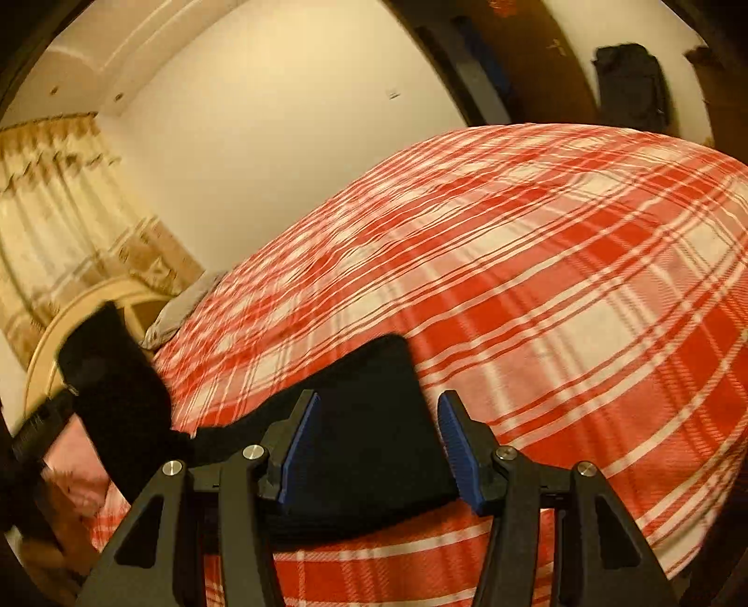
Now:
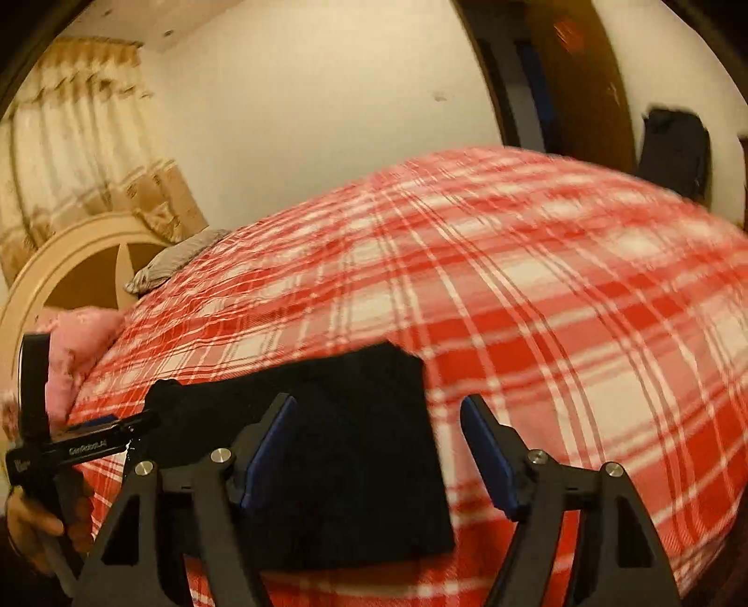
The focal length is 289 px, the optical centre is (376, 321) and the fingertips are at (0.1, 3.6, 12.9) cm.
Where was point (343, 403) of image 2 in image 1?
[350, 391]
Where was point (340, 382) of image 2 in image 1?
[345, 374]
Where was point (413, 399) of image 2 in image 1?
[408, 375]
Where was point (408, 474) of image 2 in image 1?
[411, 437]
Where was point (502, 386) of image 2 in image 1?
[484, 343]
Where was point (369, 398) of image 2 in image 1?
[371, 381]
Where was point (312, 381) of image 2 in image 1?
[327, 379]
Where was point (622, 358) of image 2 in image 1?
[593, 292]
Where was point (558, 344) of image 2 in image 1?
[531, 295]
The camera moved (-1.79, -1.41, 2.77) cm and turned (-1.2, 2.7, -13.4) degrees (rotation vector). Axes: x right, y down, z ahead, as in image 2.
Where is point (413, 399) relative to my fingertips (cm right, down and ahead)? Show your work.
In image 1: (408, 375)
Lens distortion: small
Corrected for the turn = (408, 375) rotated by (1.2, -2.7, 13.4) degrees = (382, 373)
Shift in x = 382 − 413 = -31 px
Pixels from centre = 382 − 376 = 6 px
Depth = (focal length × move right − pixels from centre × move ahead) / shift = (289 × (-1.79) − 6 × 2.77) / (-31) = (-517.31 − 16.62) / (-31) = -533.93 / (-31) = 17.2 cm
Right of the camera ≈ 2.3 cm
Down from the camera ≈ 4.8 cm
Offset = (right, down, depth) − fingertips = (2.3, 4.8, 17.2) − (0.1, 3.6, 12.9) = (2.2, 1.2, 4.3) cm
Would closing now pinch that exact spot? no
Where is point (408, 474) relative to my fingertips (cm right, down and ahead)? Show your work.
In image 1: (411, 437)
Lens distortion: too large to triangulate
Depth by eye ≈ 13.7 cm
Right of the camera ≈ 1.7 cm
Down from the camera ≈ 8.1 cm
Offset = (right, down, depth) − fingertips = (1.7, 8.1, 13.7) − (0.1, 3.6, 12.9) = (1.6, 4.5, 0.8) cm
Would closing now pinch that exact spot? no
